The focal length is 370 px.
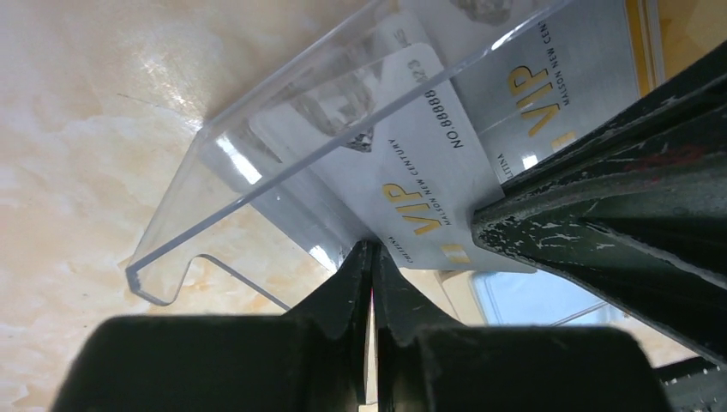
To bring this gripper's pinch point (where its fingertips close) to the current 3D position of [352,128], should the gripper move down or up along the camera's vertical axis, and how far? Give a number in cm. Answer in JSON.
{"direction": "up", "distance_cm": 4.3}

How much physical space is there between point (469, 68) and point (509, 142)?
0.103 ft

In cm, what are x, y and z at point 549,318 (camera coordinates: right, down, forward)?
(10.4, 6.4, 21.2)

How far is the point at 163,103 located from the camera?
11.7 cm

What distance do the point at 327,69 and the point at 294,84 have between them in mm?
12

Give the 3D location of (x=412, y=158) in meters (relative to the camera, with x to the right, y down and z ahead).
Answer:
(0.014, -0.015, 0.118)

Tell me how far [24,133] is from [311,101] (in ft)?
0.31

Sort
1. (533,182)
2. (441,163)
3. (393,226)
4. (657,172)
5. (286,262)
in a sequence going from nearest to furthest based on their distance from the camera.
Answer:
(657,172)
(533,182)
(441,163)
(393,226)
(286,262)

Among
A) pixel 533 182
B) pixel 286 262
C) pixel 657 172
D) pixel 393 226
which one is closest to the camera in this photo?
pixel 657 172

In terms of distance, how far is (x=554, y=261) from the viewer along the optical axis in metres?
0.10

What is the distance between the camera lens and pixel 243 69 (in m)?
0.11

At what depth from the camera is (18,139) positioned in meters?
0.12

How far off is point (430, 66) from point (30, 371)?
0.26 meters

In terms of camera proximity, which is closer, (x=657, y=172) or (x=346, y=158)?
(x=657, y=172)

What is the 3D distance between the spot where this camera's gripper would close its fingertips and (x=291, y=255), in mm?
40

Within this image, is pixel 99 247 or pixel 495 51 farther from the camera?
pixel 99 247

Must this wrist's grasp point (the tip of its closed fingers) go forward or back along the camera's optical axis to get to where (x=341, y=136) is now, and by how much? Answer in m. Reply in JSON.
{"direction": "back", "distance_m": 0.033}

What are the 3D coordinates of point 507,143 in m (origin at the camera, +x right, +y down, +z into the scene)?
(0.047, -0.021, 0.127)

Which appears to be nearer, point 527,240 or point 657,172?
point 657,172

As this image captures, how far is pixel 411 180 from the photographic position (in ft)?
0.40

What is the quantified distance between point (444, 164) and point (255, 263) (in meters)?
0.10

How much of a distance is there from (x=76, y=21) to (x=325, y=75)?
6.8 cm

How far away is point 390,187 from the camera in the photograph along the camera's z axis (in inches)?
4.95

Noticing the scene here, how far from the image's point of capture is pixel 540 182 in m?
0.09

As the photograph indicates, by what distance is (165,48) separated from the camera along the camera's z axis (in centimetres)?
10.7

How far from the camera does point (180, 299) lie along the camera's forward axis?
0.581 feet

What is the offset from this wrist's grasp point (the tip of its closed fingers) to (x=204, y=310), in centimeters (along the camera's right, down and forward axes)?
(-8.3, 3.3, 3.5)
